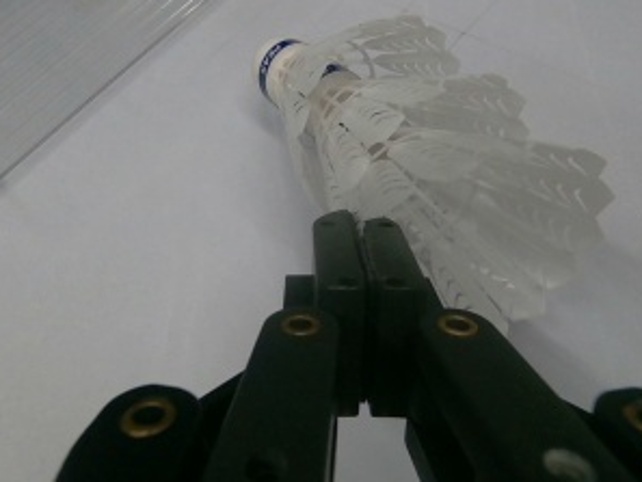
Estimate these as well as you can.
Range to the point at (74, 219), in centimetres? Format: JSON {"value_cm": 19.0}
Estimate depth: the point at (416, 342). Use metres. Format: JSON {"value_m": 0.074}
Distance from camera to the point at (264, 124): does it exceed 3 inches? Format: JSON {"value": true}
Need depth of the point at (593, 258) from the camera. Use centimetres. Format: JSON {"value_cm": 14.6}
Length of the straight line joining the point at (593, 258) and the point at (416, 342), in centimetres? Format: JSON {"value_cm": 10.0}
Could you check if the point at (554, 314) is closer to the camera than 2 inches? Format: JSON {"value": false}
